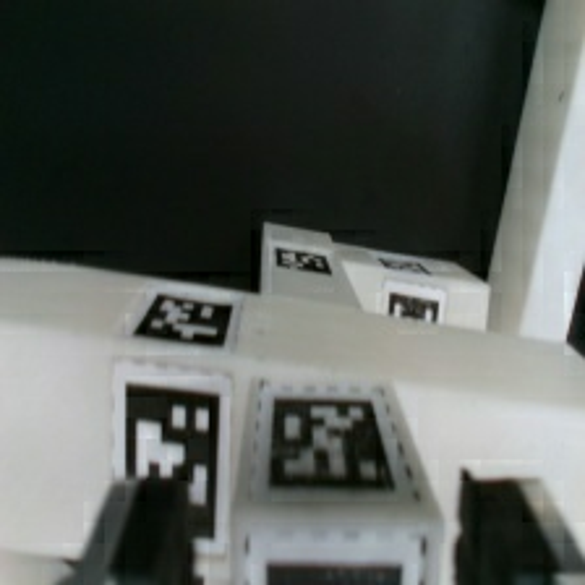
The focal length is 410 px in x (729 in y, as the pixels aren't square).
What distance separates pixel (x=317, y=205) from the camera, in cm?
It's 18.7 cm away.
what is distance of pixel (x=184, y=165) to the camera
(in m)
I'd say 0.181 m.
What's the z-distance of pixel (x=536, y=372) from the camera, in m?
Looks like 0.120 m.
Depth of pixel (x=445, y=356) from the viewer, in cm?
Maybe 11.6 cm.
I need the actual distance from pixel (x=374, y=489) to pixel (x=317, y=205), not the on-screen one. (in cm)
Looks like 12.4 cm.
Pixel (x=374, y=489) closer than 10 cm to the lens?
Yes
